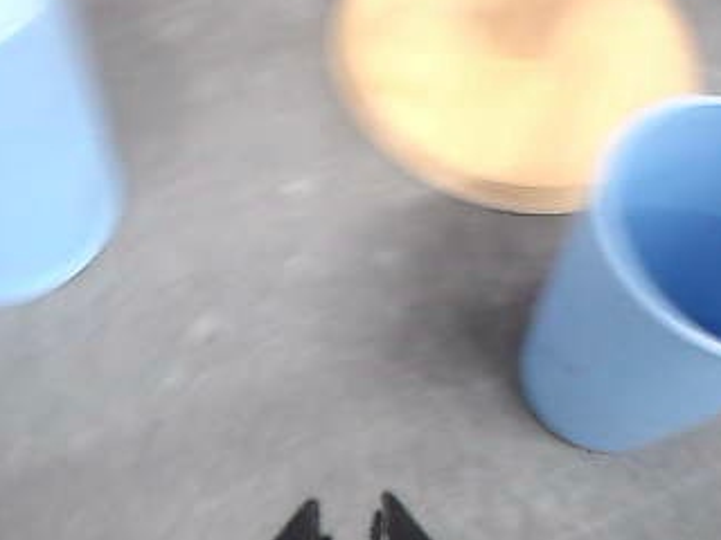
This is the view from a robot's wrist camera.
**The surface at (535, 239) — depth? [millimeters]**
Estimated at 396 mm.

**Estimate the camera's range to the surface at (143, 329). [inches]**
It's about 13.9 in away.

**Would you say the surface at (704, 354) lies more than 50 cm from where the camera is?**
No.

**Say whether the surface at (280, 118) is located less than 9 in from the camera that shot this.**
No.

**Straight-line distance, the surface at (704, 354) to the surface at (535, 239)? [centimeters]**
Best guess: 14.4 cm.

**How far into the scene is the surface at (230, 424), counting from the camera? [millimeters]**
The camera is 341 mm from the surface at (230, 424).

